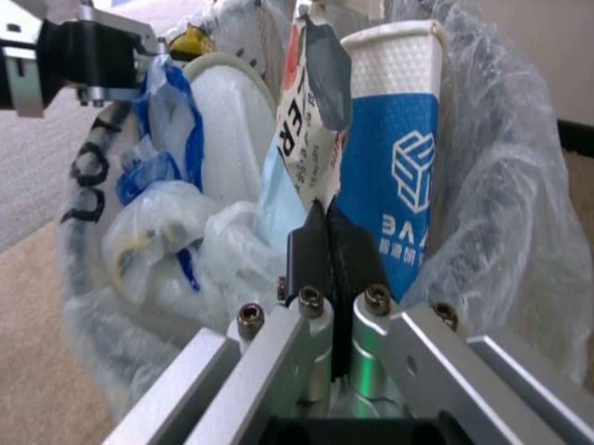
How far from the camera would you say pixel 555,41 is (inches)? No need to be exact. ~24in
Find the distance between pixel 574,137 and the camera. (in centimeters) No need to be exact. ~66cm
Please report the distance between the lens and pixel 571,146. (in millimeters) ~668mm
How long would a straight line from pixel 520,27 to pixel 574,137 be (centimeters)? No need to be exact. ~22cm
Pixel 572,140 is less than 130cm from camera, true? yes
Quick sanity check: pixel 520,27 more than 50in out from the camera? no
